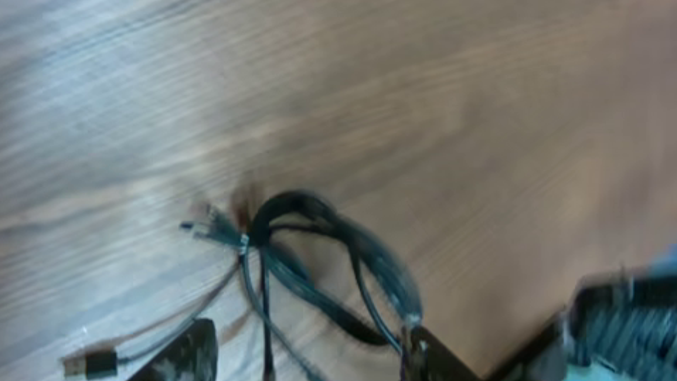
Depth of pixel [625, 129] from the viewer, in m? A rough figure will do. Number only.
0.63
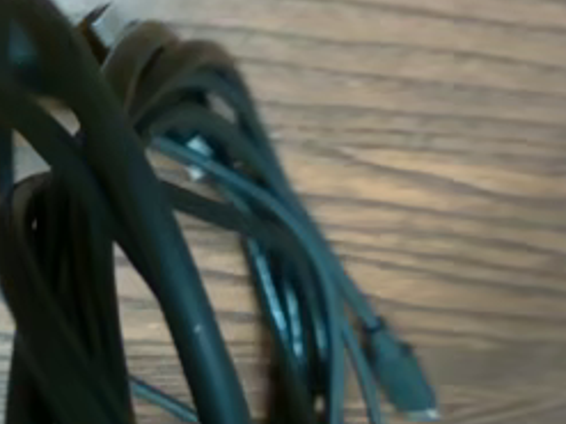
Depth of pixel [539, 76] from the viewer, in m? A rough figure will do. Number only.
0.23
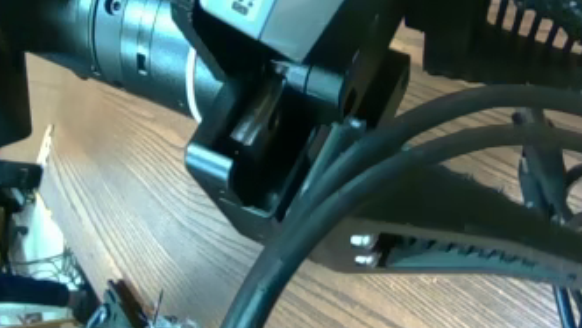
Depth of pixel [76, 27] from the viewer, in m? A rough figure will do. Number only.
0.17
